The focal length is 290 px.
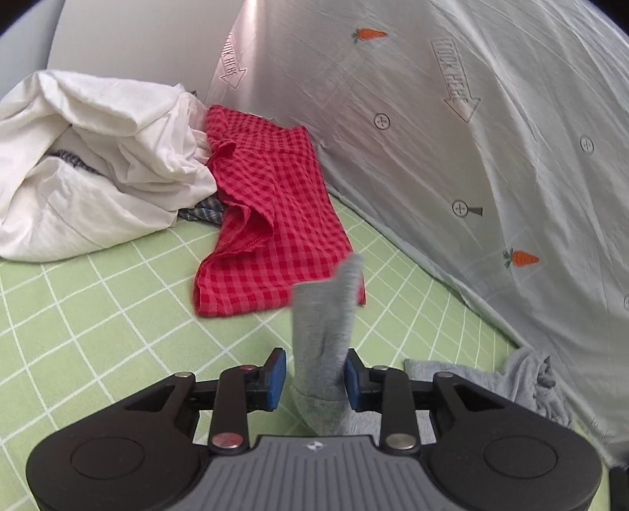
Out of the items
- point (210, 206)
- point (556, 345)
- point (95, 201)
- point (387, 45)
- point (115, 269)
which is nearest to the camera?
point (95, 201)

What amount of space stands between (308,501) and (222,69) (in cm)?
72.4

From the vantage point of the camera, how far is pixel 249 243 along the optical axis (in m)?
0.289

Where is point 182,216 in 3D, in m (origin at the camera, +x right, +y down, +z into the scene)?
(-0.147, -0.078, 0.297)

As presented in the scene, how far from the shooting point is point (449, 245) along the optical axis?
0.457 m

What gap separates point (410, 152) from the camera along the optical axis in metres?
0.422

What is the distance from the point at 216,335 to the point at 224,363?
25 mm

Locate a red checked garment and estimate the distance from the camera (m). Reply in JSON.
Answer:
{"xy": [271, 220], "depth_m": 0.288}

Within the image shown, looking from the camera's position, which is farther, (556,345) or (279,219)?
(556,345)

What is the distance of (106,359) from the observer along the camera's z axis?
0.534ft

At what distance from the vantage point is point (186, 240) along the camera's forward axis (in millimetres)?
276

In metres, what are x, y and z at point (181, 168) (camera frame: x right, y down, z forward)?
(-0.117, -0.104, 0.226)

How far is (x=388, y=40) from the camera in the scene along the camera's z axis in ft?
1.157

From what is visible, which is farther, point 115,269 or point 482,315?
point 482,315

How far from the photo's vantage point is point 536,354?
0.369 meters

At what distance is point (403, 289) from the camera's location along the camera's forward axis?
1.294 feet

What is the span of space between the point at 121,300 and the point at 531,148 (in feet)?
1.793

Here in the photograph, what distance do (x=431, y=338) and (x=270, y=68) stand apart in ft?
1.945
